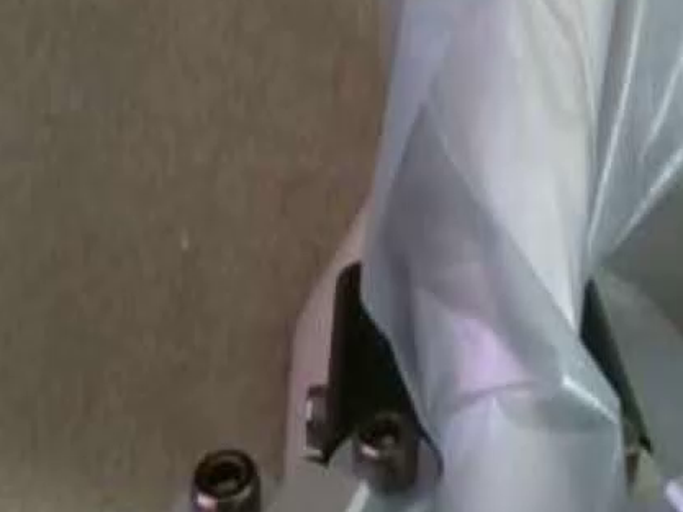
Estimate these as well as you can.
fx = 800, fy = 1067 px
> Is it the case that pixel (298, 107) is closer to the camera than pixel (36, 489)?
No
